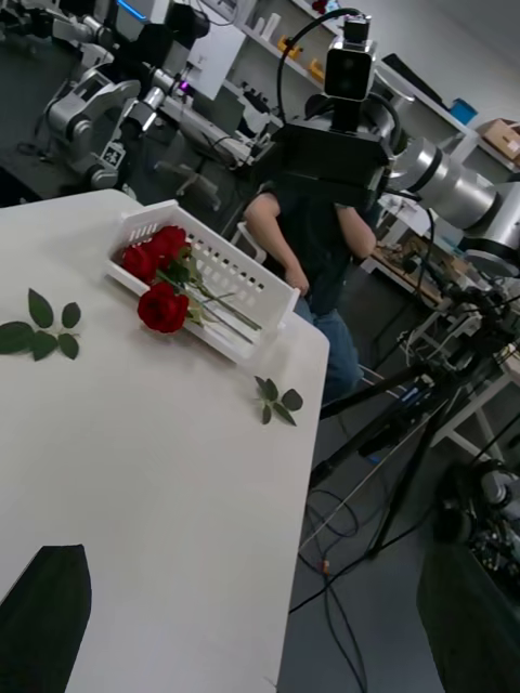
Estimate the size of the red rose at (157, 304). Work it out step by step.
Physical span ~ 8.4 cm
Edges: (143, 294), (183, 323)
Span in the image = sqrt((183 - 143)**2 + (323 - 294)**2) = 49 px
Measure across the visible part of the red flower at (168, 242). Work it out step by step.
Physical span ~ 6.4 cm
Edges: (159, 231), (178, 254)
Span in the image = sqrt((178 - 159)**2 + (254 - 231)**2) = 30 px
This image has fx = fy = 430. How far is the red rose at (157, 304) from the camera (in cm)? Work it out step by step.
Depth = focal length * physical span / span in the image = 430 * 8.4 / 49 = 73.7 cm
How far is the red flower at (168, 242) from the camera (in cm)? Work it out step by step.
Depth = focal length * physical span / span in the image = 430 * 6.4 / 30 = 91.7 cm
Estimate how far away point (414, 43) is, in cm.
482.8
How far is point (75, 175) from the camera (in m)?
2.445
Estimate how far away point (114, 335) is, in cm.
70.1
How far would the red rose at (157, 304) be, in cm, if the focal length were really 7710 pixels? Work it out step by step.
Depth = focal length * physical span / span in the image = 7710 * 8.4 / 49 = 1321.7 cm
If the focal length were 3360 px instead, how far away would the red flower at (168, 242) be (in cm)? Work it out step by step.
Depth = focal length * physical span / span in the image = 3360 * 6.4 / 30 = 716.8 cm
